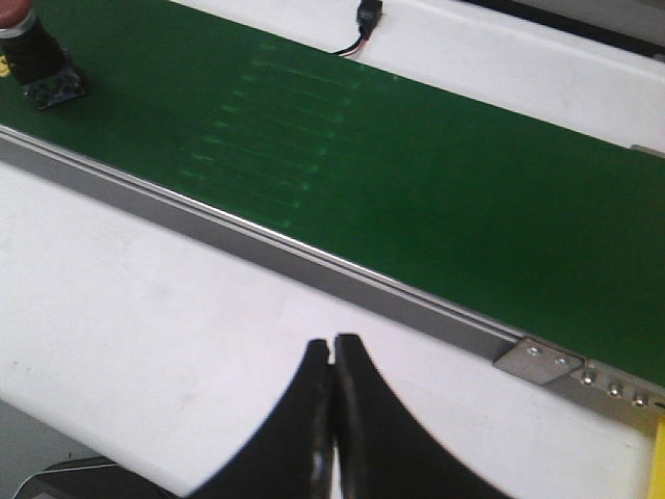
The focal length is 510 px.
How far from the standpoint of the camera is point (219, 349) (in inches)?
13.82

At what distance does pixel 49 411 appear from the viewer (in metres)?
0.334

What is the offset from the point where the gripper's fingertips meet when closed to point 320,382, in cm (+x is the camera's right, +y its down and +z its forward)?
(-0.3, -0.6, -2.6)

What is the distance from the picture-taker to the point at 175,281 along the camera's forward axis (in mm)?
372

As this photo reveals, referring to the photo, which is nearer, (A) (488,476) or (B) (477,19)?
(A) (488,476)

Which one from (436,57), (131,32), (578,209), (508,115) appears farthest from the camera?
(436,57)

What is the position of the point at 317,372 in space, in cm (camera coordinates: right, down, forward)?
(-0.3, 2.5, 9.5)

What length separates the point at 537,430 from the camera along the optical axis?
0.328 metres

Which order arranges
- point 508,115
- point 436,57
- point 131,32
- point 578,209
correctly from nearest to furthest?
point 578,209 → point 508,115 → point 131,32 → point 436,57

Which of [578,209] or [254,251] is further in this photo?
[254,251]

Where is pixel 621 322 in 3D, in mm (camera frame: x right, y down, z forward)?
(159, 47, 286)

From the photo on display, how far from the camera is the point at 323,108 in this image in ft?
1.143

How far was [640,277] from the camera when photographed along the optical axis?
29.8cm

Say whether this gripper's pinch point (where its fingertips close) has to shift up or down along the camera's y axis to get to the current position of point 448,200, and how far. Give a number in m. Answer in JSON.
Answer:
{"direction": "up", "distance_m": 0.056}

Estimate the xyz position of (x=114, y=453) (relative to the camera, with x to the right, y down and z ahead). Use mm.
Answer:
(-140, 136, 324)

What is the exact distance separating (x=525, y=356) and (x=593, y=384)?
0.038 m

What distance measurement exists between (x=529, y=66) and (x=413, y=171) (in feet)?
0.681

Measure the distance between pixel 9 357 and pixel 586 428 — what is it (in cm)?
38.4

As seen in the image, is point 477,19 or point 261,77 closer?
point 261,77

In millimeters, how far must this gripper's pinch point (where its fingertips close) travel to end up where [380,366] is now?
238

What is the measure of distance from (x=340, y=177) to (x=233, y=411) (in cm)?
16.8

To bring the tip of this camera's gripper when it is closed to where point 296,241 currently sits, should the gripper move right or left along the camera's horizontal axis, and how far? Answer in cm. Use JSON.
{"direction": "left", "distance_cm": 2.5}

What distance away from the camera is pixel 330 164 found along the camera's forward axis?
0.330m

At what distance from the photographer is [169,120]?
344 millimetres

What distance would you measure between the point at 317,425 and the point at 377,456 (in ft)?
0.046

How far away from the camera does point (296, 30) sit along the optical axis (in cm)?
47.2

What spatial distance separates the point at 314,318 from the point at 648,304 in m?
0.206
